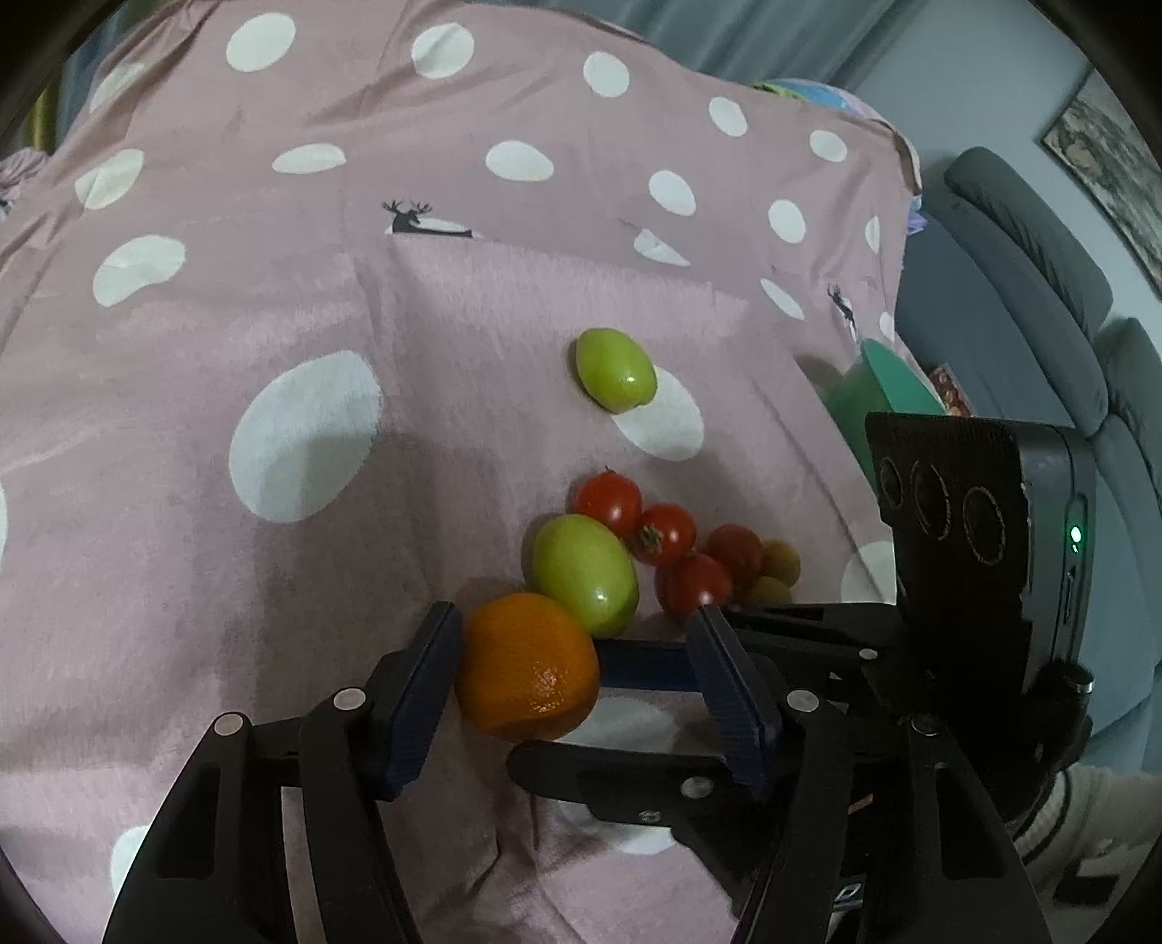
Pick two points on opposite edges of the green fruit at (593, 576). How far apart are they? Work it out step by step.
True span ≈ 4.4 cm
Edges: (540, 529), (634, 612)
Span in pixels = √((634 - 540)² + (612 - 529)²) = 125 px
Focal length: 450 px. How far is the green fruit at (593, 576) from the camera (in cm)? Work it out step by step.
Depth = focal length × true span / span in pixels = 450 × 4.4 / 125 = 15.8 cm
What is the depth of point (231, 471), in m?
0.131
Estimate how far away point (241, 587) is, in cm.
11.5
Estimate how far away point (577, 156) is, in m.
0.378
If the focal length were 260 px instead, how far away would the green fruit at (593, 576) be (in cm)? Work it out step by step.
Depth = focal length × true span / span in pixels = 260 × 4.4 / 125 = 9.2 cm
